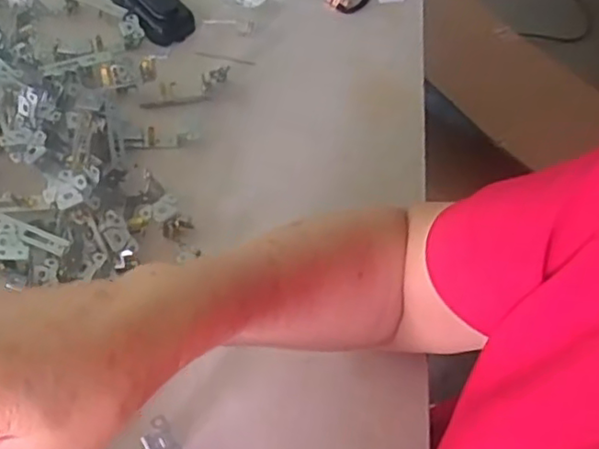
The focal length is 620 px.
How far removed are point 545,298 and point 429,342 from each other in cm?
12.8

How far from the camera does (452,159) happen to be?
1083mm

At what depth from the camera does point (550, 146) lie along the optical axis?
110.5cm

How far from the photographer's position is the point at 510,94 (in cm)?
115.5

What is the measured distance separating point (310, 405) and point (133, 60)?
0.375 metres

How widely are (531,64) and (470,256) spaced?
99.7 centimetres

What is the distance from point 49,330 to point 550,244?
228 mm

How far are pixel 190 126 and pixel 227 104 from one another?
0.052m

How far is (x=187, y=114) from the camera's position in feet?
1.885

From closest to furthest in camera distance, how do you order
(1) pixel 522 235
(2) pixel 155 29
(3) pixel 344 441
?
(1) pixel 522 235, (3) pixel 344 441, (2) pixel 155 29

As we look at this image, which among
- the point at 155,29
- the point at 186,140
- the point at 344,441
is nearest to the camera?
the point at 344,441

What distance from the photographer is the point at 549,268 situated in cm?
30.7

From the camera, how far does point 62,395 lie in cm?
22.9

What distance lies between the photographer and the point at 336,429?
0.437 m

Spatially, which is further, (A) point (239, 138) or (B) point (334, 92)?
(B) point (334, 92)

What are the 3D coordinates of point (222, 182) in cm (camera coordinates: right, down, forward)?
(-6.8, -3.7, 54.0)

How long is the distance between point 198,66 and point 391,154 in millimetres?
205

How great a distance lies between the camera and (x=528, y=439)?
28.3cm

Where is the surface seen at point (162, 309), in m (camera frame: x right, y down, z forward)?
(-0.060, 0.037, 0.264)

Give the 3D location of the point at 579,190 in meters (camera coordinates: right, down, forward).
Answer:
(0.125, -0.015, 0.299)

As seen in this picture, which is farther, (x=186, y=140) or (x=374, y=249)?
(x=186, y=140)

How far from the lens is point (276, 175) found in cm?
55.8

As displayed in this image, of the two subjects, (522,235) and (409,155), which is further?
(409,155)
